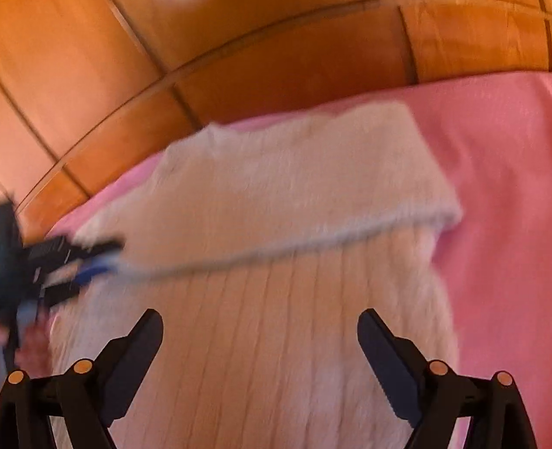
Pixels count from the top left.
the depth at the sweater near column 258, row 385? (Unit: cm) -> The depth is 12.7 cm.
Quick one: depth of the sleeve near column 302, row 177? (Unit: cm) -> 21.6 cm from the camera.
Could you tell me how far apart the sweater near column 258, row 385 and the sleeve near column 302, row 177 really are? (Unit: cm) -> Close to 15.7 cm.
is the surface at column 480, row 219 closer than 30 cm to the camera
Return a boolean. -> True
